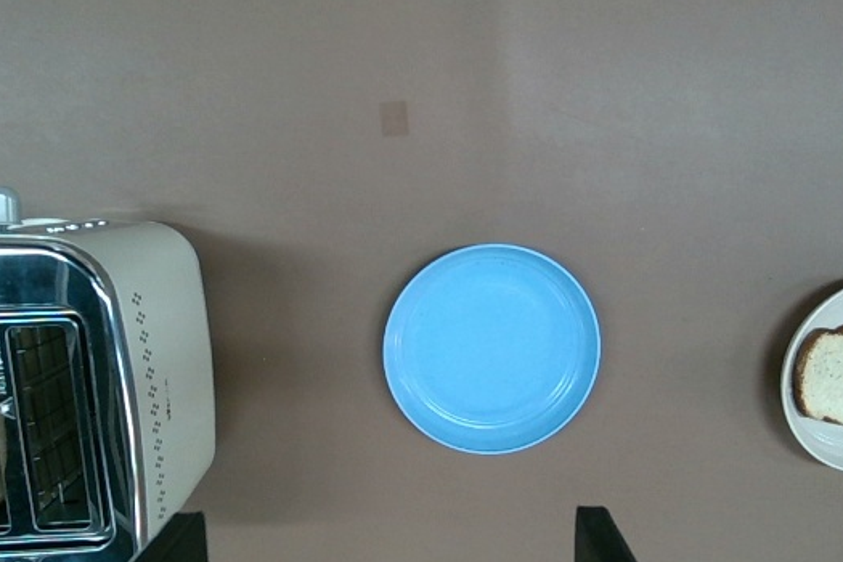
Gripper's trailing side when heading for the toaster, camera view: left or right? right
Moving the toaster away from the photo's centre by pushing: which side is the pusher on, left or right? right
